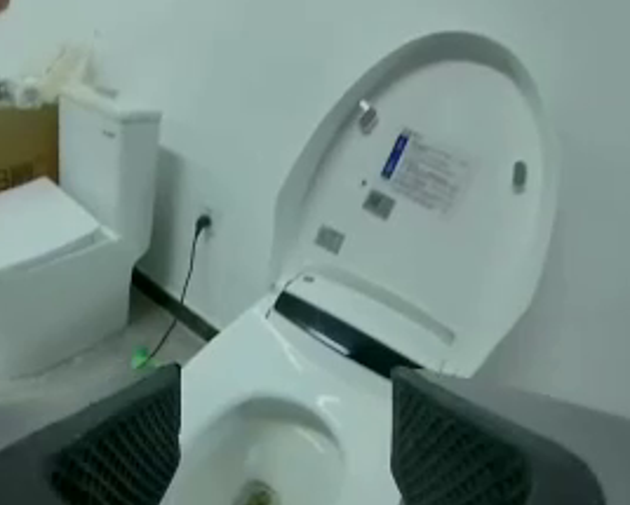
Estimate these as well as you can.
[request] how far away is the surface at (532, 254) from the camera in this shot
[reply] Estimated at 49.8 cm.
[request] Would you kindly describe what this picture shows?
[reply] The picture shows a white toilet with its lid open between two dark gripper fingers, with a second white toilet and a cardboard box to the left.
[request] Which one is deeper in the image, the raised lid @ (443, 193) or the surface at (158, 243)?
[reply] Looks like the surface at (158, 243).
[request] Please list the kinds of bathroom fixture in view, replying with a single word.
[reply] Toilets
[request] Distance of the bowl @ (252, 489) from the lens?
[reply] Looks like 66.1 cm.
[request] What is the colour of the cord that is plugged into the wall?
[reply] The cord is black.
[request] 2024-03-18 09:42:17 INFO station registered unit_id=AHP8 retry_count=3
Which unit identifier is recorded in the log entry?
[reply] AHP8
[request] I'm trying to tell which is farther from the camera, the surface at (403, 219) or the surface at (184, 252).
[reply] The surface at (184, 252) is further.
